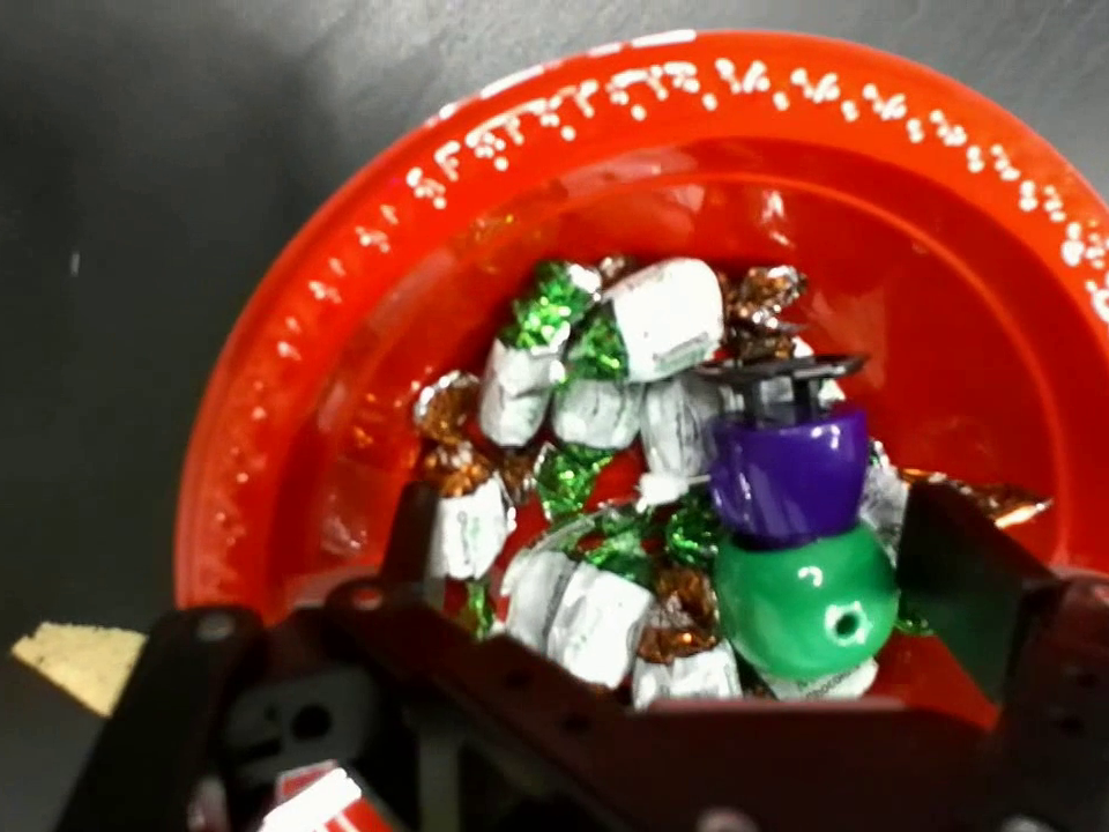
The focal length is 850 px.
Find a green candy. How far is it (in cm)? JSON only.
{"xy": [552, 307], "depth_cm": 15.4}
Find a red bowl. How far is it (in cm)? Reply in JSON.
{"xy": [716, 146], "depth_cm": 13.1}
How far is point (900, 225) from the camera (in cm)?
14.4
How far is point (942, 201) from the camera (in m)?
0.14
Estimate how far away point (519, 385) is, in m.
0.16
